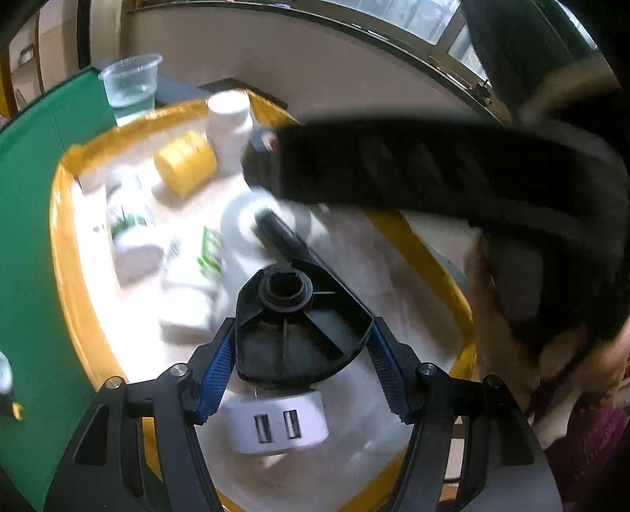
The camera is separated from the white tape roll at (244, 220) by 173 mm.
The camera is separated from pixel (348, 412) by 128 mm.
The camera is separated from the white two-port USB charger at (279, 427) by 80 mm.
